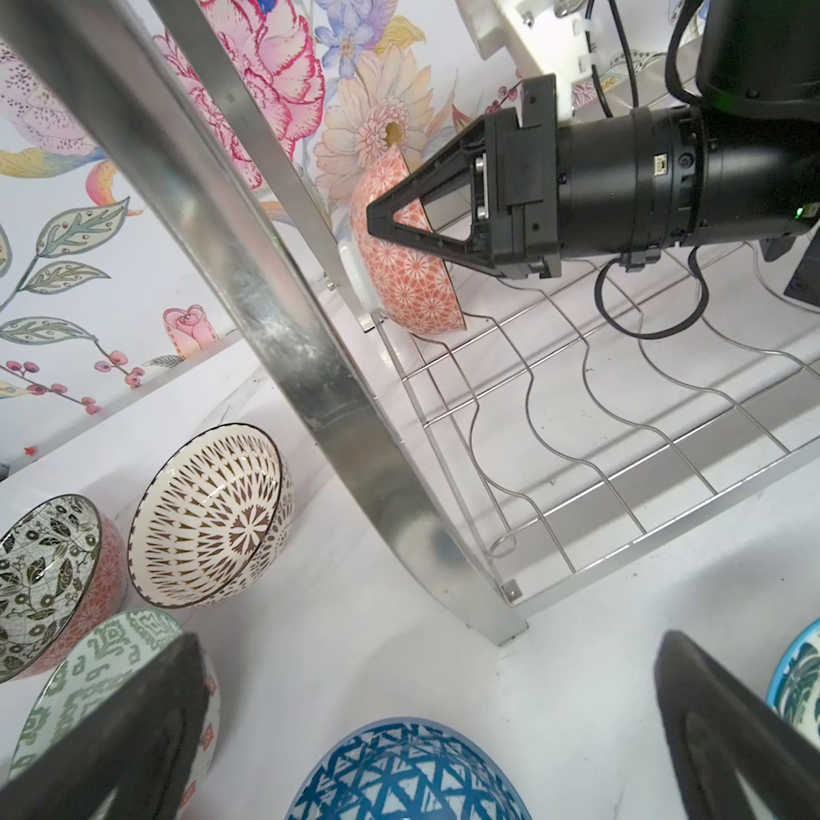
Q1. how do i move the hand so it points straight at the blue bowl located at (406, 774), left/right and up/down
I need it in metres.
A1. Slide 0.010 m left and 0.152 m down.

Q2. Is the arm lined up on the pink bowl located at (411, 284), give or take 0.01 m? Reply YES or NO.
A2. NO

Q3. If the gripper moves 0.04 m in the direction it points, is it still short of the blue bowl located at (406, 774), or not? Reply YES or NO.
A3. YES

